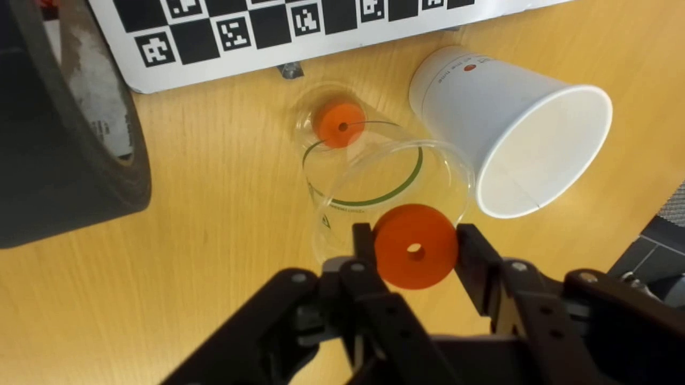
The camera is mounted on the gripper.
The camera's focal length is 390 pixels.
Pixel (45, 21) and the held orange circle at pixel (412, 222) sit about 18 cm from each other.
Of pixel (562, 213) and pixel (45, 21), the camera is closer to pixel (45, 21).
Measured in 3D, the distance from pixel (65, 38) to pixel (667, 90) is 52 cm.
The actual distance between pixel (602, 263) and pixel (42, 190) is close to 74 cm.
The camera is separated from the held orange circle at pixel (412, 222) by 16 cm.
